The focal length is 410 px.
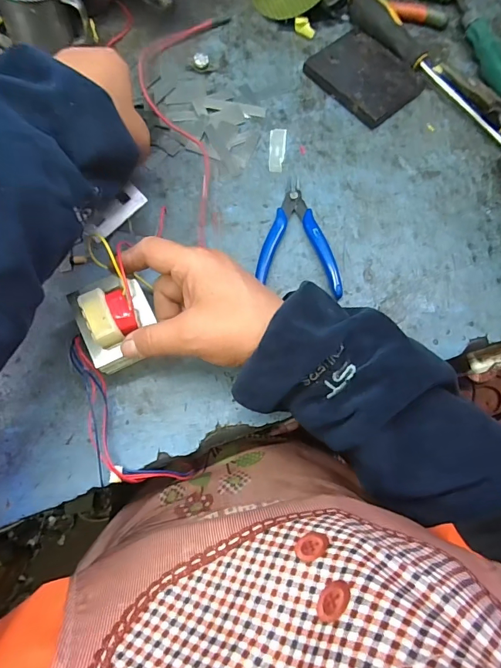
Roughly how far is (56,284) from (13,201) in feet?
0.544

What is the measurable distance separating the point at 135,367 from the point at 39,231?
15.0 centimetres

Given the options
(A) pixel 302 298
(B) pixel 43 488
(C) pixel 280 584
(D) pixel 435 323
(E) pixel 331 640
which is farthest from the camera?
(D) pixel 435 323

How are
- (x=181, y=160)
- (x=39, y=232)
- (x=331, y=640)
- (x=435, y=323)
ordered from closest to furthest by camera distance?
1. (x=331, y=640)
2. (x=39, y=232)
3. (x=435, y=323)
4. (x=181, y=160)

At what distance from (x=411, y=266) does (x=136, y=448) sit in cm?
30.1

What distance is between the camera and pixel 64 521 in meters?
1.082

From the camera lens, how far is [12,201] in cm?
23.1

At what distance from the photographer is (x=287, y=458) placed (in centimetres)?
38.2

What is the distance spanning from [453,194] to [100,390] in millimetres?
387

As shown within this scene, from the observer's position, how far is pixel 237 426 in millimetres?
352

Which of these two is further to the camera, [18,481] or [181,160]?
[181,160]

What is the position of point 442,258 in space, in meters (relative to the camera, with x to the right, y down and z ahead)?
(0.184, -0.072, 0.397)

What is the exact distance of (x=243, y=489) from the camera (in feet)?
1.116

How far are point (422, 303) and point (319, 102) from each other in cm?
24.5

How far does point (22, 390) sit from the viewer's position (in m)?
0.362

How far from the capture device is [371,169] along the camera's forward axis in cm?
42.3

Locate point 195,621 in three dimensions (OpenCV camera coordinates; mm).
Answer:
(-26, 136, 195)

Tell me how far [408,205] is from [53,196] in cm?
32.3

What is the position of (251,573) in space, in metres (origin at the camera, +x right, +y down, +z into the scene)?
(0.001, 0.118, 0.204)

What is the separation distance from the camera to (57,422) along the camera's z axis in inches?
13.89

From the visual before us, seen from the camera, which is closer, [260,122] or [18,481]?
[18,481]

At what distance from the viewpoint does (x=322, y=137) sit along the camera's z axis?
1.421 ft

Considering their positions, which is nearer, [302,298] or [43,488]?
[302,298]
